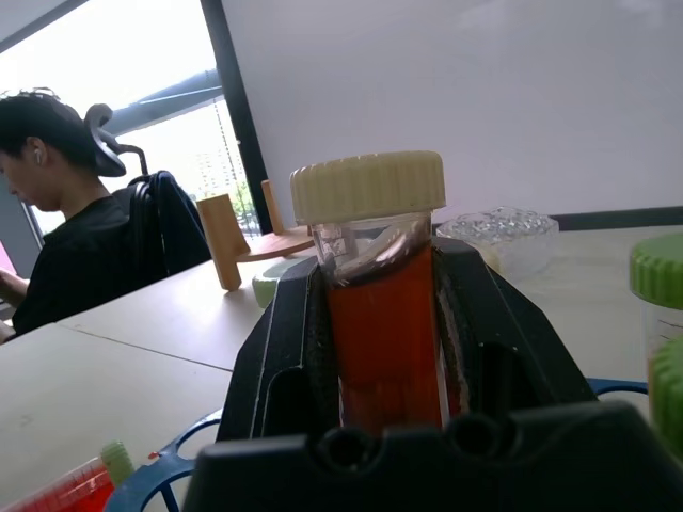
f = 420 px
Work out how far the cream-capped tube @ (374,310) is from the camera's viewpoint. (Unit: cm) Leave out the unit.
8.4
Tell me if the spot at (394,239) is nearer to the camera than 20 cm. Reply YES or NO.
YES
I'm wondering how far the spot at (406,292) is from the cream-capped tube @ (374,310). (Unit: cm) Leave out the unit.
0.7
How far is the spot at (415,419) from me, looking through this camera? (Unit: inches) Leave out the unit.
3.5
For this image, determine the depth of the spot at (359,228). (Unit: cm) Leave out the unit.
8.2
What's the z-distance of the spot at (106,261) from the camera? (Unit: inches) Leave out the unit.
37.7
